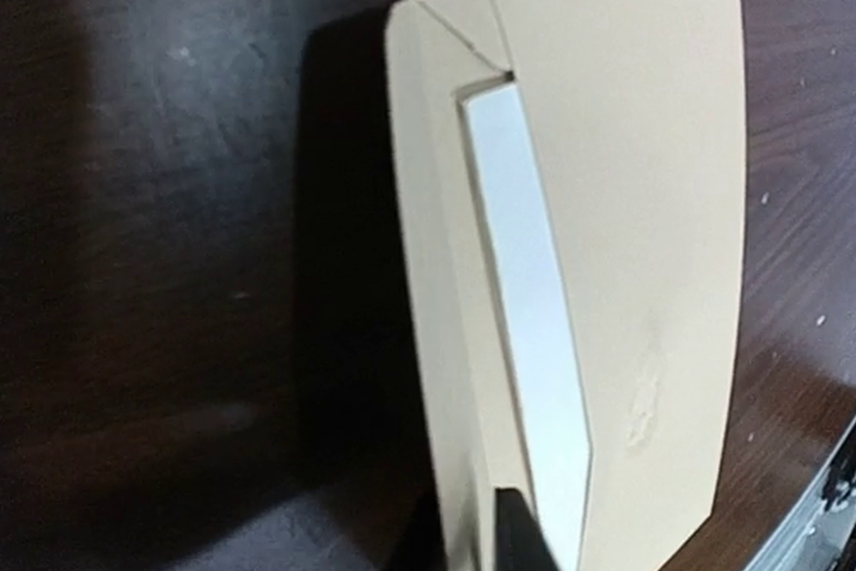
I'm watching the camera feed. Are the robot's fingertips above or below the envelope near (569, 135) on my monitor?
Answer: below
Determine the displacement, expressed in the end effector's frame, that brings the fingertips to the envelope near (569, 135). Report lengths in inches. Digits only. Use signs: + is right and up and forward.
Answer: [0.8, 2.1, 2.0]
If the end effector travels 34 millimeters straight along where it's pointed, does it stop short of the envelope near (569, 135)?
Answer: yes
